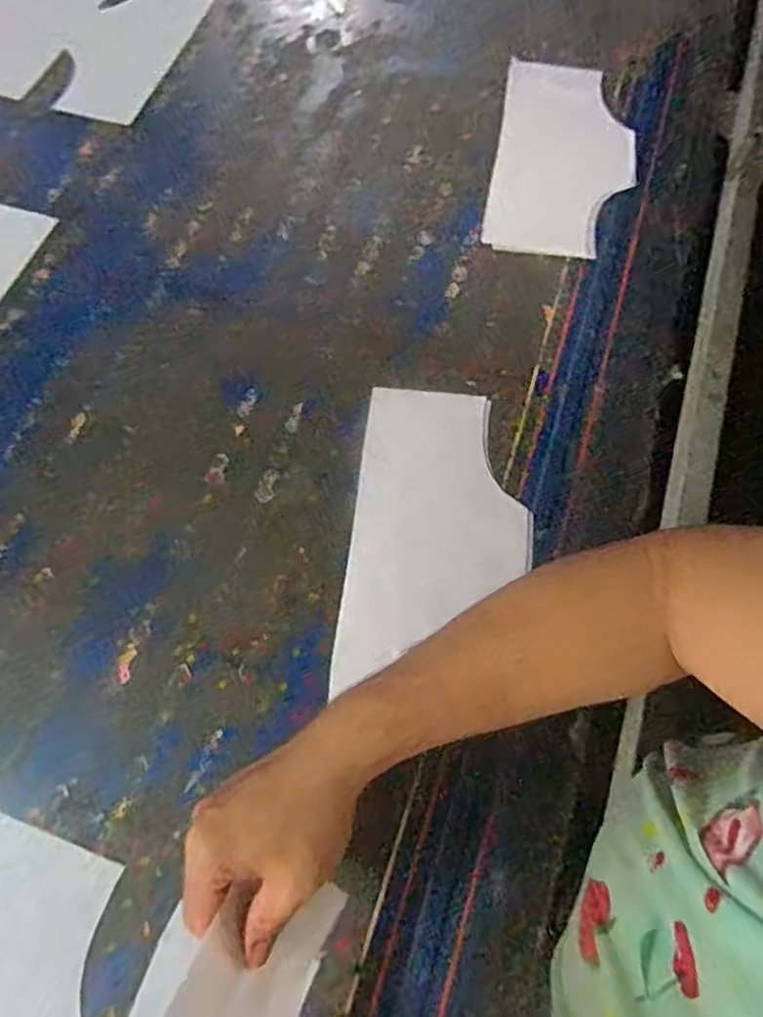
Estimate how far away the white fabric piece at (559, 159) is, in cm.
76.7
